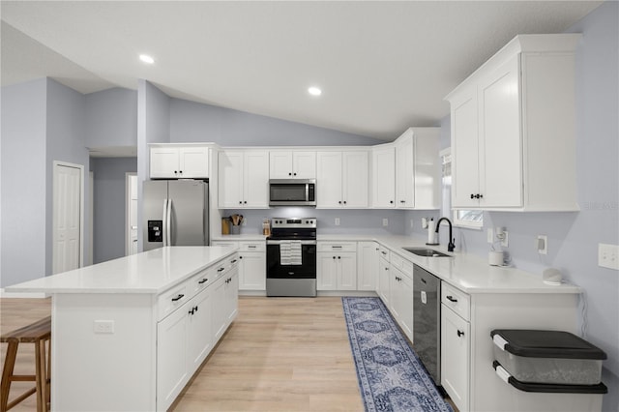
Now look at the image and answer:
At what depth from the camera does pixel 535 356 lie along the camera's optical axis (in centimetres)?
154

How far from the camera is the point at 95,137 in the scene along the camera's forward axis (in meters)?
5.49

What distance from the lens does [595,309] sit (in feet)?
5.62

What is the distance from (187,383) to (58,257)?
4.13 metres

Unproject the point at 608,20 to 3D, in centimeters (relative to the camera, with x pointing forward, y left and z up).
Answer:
(166, -157, 97)

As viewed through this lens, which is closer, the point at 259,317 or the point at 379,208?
the point at 259,317

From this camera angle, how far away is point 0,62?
4281 mm

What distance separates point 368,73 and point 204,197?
2.86 meters

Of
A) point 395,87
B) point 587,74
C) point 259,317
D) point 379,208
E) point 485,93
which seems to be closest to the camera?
point 587,74

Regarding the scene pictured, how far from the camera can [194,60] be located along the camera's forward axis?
3.66m

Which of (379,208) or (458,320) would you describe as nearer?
(458,320)

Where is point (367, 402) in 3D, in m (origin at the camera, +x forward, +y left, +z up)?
(2.22, -0.40, -1.38)

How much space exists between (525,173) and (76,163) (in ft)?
20.9

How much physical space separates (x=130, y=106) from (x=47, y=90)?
110cm

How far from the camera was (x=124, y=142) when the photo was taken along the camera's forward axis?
17.8ft

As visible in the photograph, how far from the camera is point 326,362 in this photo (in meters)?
2.81

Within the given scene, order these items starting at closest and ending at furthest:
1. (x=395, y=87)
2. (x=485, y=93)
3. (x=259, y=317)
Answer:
(x=485, y=93)
(x=395, y=87)
(x=259, y=317)

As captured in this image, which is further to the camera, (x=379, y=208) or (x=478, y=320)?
(x=379, y=208)

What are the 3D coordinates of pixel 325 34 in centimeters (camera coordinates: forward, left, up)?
(252, -13, 137)

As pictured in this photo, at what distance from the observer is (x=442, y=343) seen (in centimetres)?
228

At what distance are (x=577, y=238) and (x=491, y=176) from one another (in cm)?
59

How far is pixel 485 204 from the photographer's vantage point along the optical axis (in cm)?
220

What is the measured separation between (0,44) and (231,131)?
9.89ft
